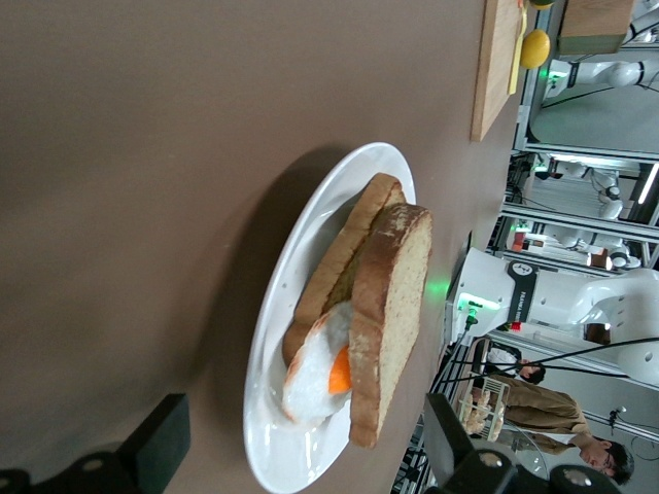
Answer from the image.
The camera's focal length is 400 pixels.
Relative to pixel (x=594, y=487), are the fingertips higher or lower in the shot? higher
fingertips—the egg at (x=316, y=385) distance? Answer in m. 0.078 meters
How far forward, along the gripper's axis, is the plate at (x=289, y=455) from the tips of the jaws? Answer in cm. 7.2 centimeters
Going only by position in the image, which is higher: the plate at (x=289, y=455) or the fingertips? the fingertips
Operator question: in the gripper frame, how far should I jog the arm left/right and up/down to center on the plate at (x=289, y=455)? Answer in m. left by 0.016 meters / down by 0.069 meters
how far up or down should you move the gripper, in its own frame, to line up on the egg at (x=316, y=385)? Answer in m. down by 0.025 meters
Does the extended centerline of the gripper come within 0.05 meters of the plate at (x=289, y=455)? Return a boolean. false
